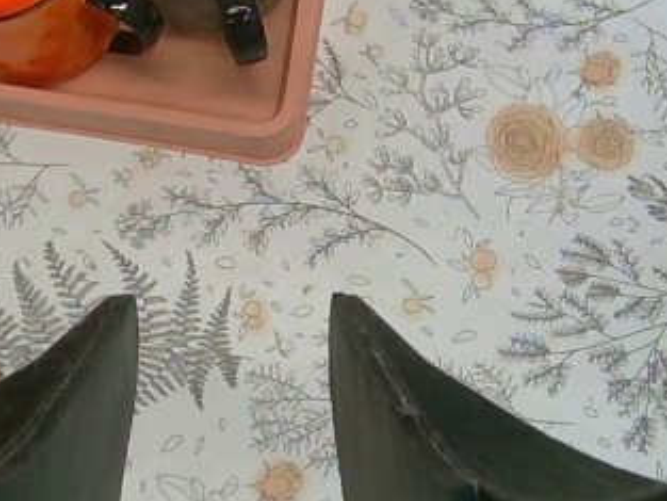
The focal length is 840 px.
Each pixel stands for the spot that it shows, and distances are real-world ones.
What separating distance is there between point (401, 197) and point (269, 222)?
2.68 inches

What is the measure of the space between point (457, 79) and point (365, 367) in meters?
0.35

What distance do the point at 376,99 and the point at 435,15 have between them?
0.06 metres

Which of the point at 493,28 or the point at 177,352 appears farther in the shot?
the point at 493,28

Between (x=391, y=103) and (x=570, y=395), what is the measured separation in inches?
6.64

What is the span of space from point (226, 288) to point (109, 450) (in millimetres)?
304

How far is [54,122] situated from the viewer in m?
0.42

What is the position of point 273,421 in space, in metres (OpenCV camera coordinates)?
(-0.030, 0.083, 0.412)

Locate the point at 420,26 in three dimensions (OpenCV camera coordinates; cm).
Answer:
(4.5, -11.8, 44.3)

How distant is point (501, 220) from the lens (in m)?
0.43

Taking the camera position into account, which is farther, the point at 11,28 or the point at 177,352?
the point at 177,352

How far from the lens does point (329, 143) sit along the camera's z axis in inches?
16.98

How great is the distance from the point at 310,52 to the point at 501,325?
0.16 m

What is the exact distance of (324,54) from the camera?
438 mm

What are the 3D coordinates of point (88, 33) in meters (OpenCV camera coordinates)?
(-0.114, -0.101, 0.375)

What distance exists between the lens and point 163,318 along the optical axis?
1.361 ft

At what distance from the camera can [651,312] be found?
0.43 meters

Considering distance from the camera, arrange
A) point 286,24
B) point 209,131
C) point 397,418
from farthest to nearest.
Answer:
1. point 286,24
2. point 209,131
3. point 397,418

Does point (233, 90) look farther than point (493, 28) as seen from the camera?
No

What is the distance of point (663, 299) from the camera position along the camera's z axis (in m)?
0.43

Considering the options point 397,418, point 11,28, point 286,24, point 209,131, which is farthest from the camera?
point 286,24

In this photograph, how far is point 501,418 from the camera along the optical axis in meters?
0.09

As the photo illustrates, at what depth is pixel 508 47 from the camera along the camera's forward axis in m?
0.44
